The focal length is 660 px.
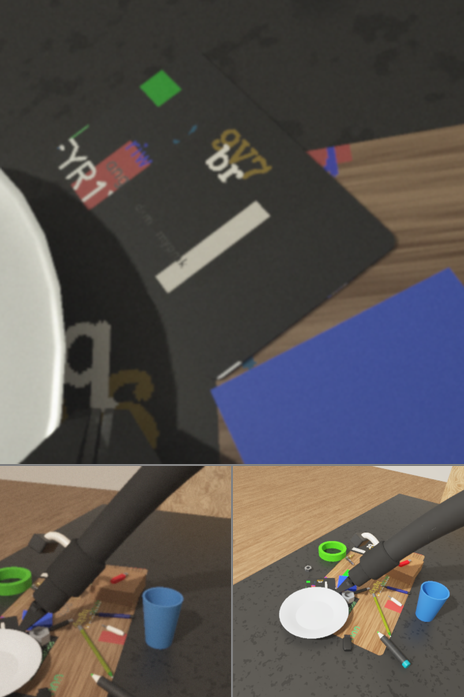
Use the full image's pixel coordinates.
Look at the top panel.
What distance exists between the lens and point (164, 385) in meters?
0.155

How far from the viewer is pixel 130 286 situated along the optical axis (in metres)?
0.168

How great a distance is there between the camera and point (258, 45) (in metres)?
0.194

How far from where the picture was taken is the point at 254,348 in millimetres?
154

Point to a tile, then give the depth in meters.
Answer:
(422, 455), 0.130 meters

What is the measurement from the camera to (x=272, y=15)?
0.651ft

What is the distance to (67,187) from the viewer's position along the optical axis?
18.7 centimetres

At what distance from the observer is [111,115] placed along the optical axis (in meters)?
0.193

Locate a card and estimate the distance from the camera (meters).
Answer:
(219, 212), 0.171 meters
